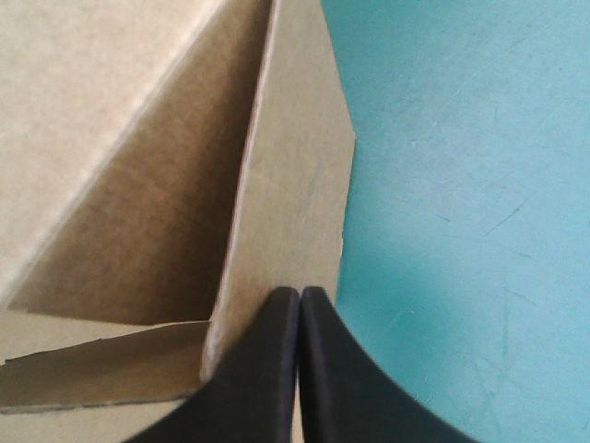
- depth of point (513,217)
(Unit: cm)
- ~25.3 centimeters
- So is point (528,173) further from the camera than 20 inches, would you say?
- no
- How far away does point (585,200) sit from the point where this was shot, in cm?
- ~24.6 centimeters
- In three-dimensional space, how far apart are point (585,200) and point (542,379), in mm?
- ~98 millimeters
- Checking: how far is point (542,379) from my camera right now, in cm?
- ~24.2 centimeters
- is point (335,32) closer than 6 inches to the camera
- no
